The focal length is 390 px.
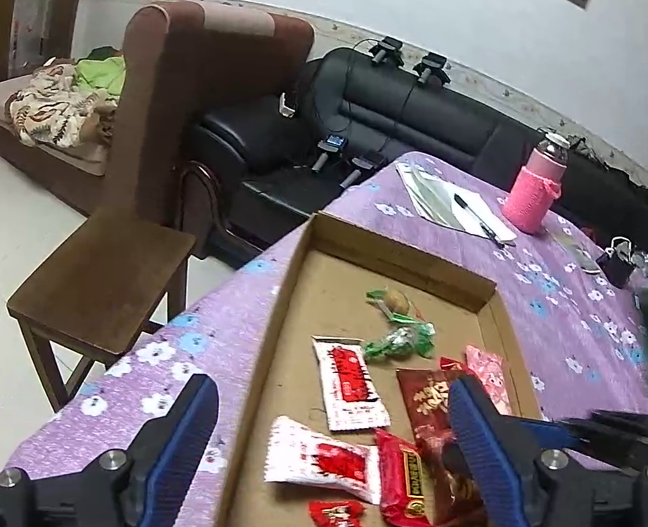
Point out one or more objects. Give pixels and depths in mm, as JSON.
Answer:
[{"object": "dark brown packet", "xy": [427, 402], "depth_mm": 239}, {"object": "purple flowered tablecloth", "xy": [560, 319], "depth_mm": 426}, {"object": "red bar", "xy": [404, 484], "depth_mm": 185}, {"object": "shallow cardboard tray", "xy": [388, 256], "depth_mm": 365}, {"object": "pink-sleeved bottle", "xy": [537, 186], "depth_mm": 582}, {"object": "black sofa", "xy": [401, 123], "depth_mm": 1514}]

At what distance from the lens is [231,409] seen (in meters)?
0.214

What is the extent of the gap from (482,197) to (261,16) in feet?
3.875

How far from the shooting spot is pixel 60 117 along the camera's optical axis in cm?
127.7

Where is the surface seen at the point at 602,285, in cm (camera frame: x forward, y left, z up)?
(56.7, -49.5, -3.6)

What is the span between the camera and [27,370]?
2.849ft

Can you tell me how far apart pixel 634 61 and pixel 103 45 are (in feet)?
10.712

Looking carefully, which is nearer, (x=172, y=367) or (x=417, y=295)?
(x=172, y=367)

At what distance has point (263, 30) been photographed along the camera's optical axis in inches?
51.48

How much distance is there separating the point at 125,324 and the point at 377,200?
0.439m

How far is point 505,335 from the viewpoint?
1.069 feet

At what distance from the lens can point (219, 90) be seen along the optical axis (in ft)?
4.279

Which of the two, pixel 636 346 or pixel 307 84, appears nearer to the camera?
pixel 636 346

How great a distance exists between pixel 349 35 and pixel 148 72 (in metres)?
1.062

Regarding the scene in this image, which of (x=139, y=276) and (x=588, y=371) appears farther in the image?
(x=139, y=276)

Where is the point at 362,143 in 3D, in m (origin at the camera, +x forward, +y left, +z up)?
(1.518, -0.155, 0.486)

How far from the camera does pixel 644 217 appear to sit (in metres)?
1.276

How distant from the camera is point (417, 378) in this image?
0.256 m
